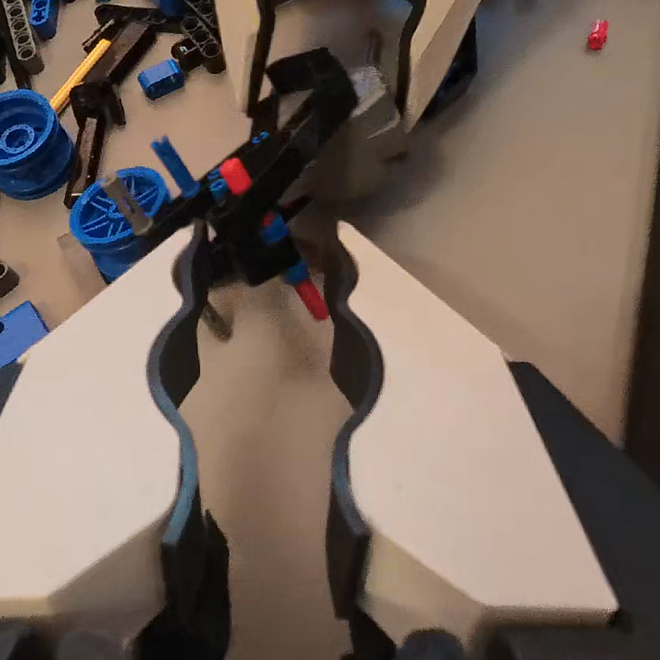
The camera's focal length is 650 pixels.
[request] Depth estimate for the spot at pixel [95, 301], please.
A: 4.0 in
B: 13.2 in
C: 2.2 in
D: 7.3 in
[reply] A
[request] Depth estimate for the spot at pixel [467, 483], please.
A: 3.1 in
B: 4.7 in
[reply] A
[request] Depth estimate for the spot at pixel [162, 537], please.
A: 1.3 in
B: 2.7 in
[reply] B
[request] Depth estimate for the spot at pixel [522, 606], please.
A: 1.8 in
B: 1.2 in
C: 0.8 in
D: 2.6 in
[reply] D
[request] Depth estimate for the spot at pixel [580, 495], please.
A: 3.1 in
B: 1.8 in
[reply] A
